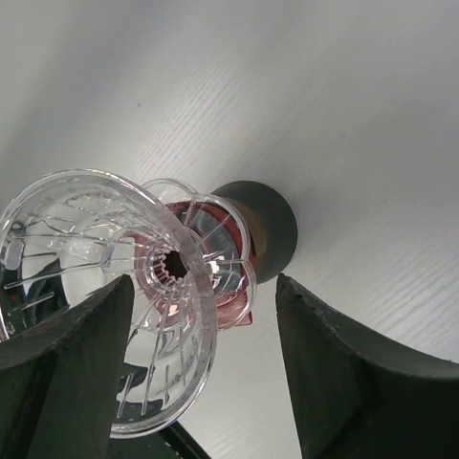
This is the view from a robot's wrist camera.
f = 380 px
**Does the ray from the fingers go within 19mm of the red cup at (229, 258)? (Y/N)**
N.

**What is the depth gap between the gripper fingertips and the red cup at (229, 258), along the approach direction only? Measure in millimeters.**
36mm.

